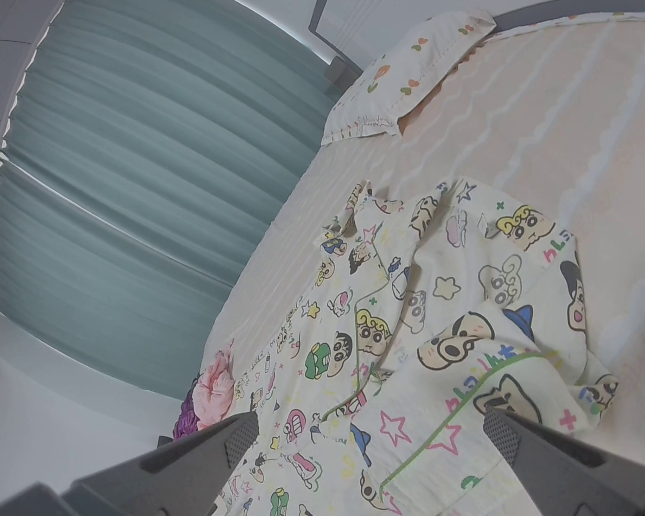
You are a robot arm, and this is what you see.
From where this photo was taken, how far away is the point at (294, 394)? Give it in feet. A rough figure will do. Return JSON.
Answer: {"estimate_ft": 1}
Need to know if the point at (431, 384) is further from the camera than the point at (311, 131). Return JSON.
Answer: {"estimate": false}
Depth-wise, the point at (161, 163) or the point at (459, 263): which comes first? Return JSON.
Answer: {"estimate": "point at (459, 263)"}
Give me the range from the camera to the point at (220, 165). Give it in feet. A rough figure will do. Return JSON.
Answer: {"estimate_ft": 5}
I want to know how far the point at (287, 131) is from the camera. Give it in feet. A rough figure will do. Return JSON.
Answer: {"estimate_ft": 5}
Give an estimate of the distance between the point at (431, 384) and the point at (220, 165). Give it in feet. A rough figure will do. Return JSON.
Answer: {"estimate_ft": 6}
